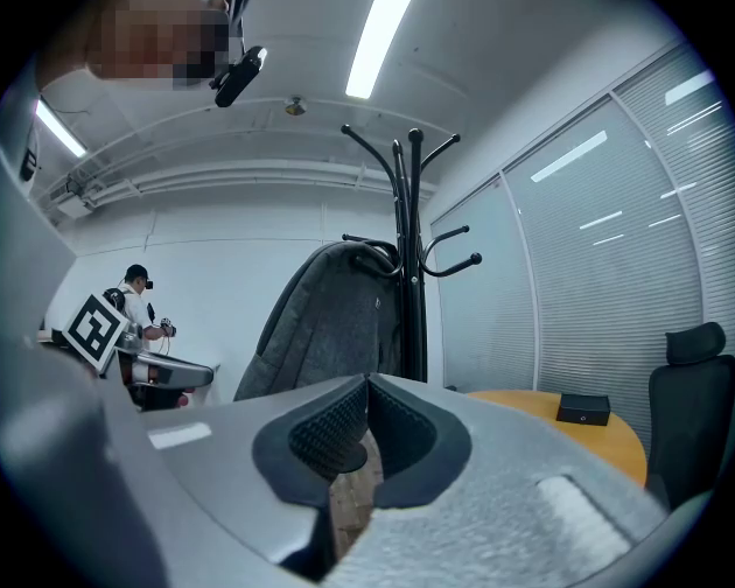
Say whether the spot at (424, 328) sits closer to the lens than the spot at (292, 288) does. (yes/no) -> No
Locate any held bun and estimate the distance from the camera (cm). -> The camera can't see the held bun from here.
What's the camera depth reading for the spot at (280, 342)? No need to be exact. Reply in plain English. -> From the look of it, the spot at (280, 342) is 21 centimetres from the camera.
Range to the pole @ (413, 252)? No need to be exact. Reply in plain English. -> The pole @ (413, 252) has a depth from the camera of 32 centimetres.
